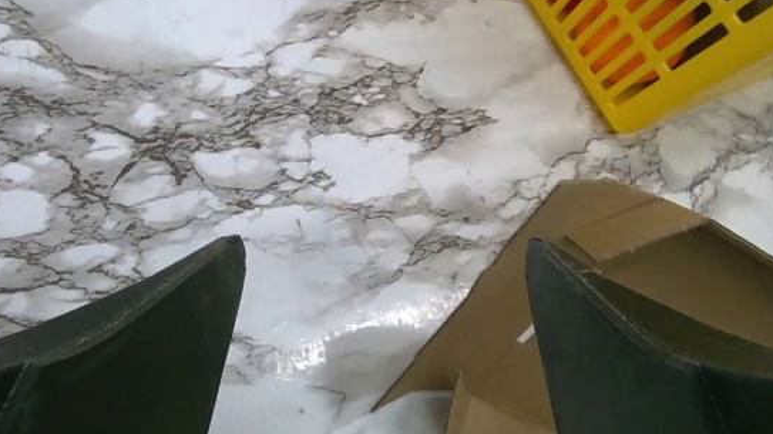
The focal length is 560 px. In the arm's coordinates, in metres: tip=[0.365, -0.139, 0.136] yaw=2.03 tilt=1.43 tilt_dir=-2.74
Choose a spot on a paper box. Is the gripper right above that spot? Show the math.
Paper box: at (651, 323)
Where the gripper would land: (287, 351)
Gap right in the image ~ 0.022 m
Gap up in the image ~ -0.035 m, after correcting for the viewing angle (in raw pixels, the point is above the landing spot)
Image right, in the arm's axes = (cos(yaw), sin(yaw)) = (cos(2.03), sin(2.03)) = (-0.443, 0.896)
Image up, in the arm's axes = (-sin(yaw), cos(yaw)) = (-0.896, -0.443)
Move = gap right * image right + gap up * image up = 0.022 * (-0.443, 0.896) + (-0.035) * (-0.896, -0.443) = (0.022, 0.035) m
Goal = tip + move = (0.365, -0.139) + (0.022, 0.035) = (0.387, -0.104) m
Length of the move = sqrt(0.022**2 + 0.035**2) = 0.041 m
Lined up (within 0.02 m)? 0.041 >= 0.02, so no
